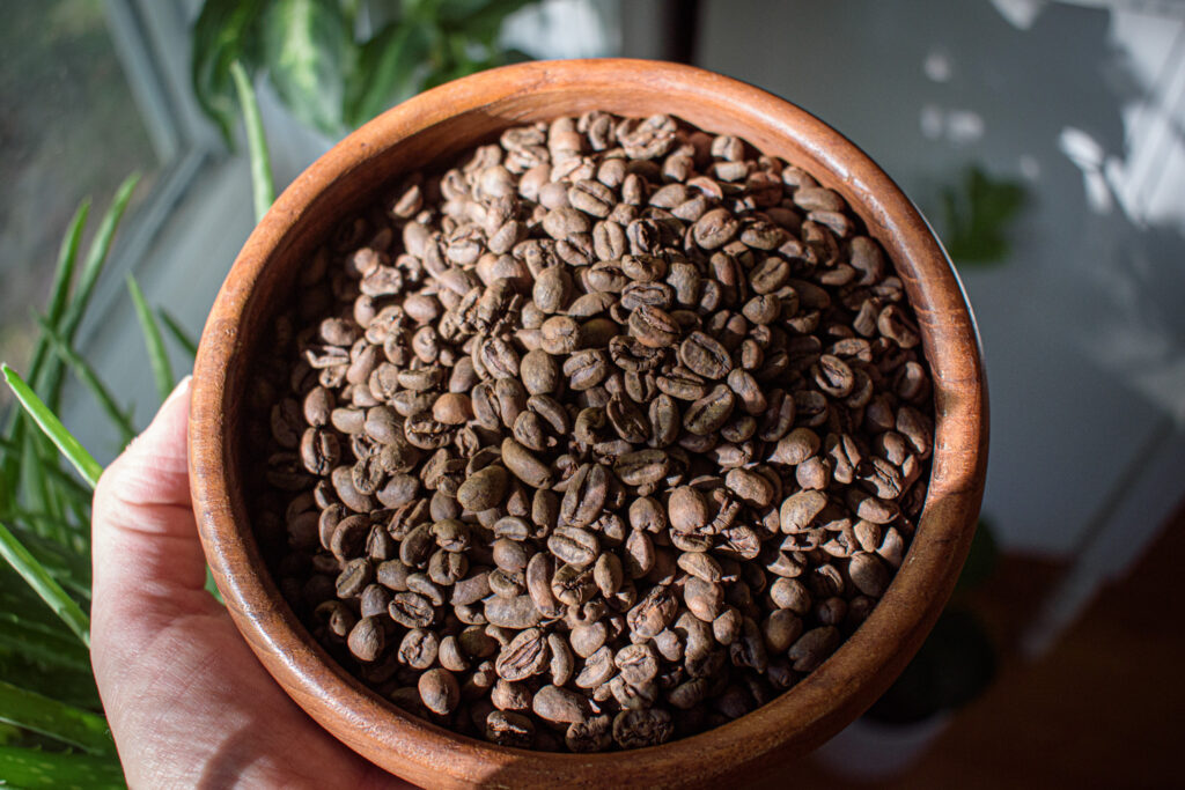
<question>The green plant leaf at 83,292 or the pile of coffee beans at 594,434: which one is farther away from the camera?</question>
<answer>the green plant leaf</answer>
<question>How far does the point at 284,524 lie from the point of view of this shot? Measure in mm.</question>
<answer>245 millimetres</answer>
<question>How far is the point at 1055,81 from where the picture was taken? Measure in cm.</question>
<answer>36.2 centimetres</answer>
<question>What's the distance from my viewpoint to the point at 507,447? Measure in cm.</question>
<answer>23.6 centimetres</answer>
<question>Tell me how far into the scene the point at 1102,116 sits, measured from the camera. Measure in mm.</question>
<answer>361 millimetres</answer>
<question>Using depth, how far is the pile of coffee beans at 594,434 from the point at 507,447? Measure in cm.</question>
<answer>1.8 centimetres</answer>
